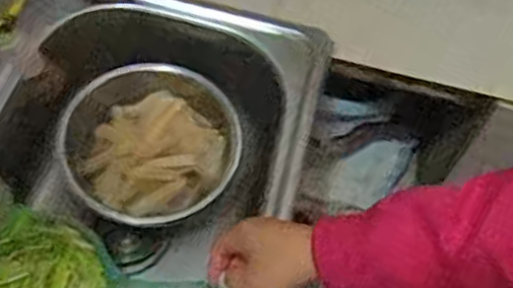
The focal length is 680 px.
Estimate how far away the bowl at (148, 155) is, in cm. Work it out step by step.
Edges: (54, 147), (242, 147)
True size ≈ 22.8 cm
Size in the image = 242 - 54 = 188 px
Depth = focal length · true size / size in the image = 680 · 22.8 / 188 = 82.5 cm
